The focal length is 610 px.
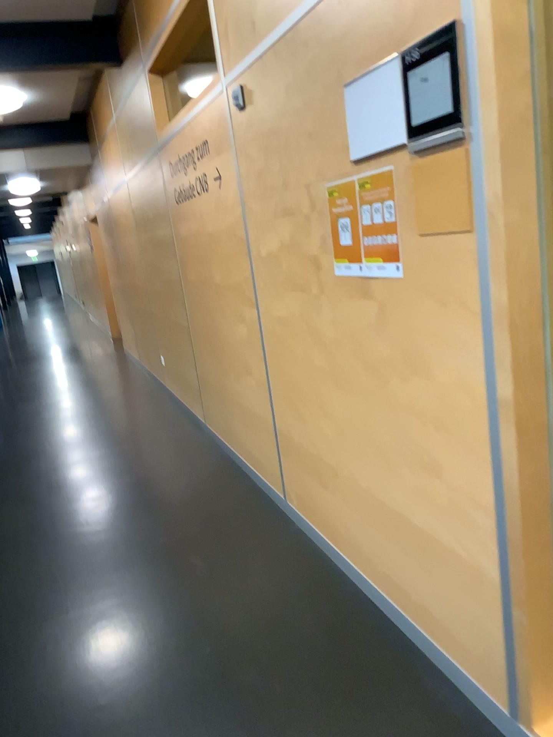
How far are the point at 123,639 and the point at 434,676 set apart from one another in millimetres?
1136

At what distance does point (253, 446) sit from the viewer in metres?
3.43

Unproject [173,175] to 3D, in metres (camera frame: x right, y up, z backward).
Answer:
(-0.63, 1.14, -3.78)

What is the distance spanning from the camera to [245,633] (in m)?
2.23

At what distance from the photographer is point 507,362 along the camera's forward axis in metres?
1.37

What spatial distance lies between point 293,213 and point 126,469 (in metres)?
2.47

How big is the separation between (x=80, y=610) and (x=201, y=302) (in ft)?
6.54

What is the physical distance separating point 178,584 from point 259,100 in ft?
6.62

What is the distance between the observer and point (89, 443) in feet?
15.5

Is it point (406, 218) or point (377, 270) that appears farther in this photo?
point (377, 270)

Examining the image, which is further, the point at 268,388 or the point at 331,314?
the point at 268,388

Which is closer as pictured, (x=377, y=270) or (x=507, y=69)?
(x=507, y=69)

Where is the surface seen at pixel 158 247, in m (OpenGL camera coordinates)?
(-0.92, 0.89, -4.83)

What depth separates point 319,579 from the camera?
2.52 metres

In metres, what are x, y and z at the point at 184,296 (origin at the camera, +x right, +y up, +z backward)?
(-0.65, 0.46, -4.39)

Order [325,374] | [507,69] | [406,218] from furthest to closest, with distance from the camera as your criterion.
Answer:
[325,374], [406,218], [507,69]

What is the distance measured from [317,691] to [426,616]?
1.37ft

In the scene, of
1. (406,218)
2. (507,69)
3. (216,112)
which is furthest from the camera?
(216,112)

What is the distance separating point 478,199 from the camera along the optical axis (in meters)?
1.31

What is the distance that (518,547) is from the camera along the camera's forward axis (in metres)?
1.46

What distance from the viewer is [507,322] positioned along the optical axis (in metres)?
1.35

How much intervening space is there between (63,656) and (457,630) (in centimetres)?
142

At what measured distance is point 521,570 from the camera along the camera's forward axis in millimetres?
1464
